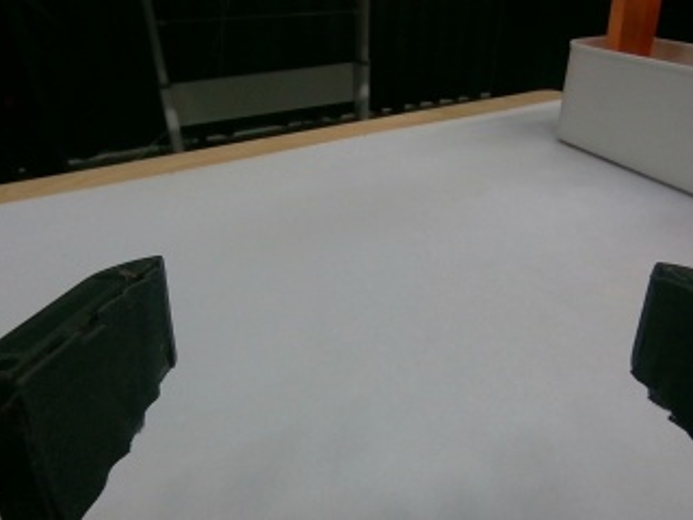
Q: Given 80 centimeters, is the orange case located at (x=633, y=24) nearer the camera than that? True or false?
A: true
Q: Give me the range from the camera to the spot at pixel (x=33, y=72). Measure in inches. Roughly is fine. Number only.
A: 51
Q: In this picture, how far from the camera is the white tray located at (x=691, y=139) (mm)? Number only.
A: 361
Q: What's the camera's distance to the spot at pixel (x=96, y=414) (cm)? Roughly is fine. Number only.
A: 7
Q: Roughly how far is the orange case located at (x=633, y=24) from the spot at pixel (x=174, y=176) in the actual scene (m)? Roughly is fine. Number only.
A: 0.44
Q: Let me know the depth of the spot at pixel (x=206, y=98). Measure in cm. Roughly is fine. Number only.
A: 168
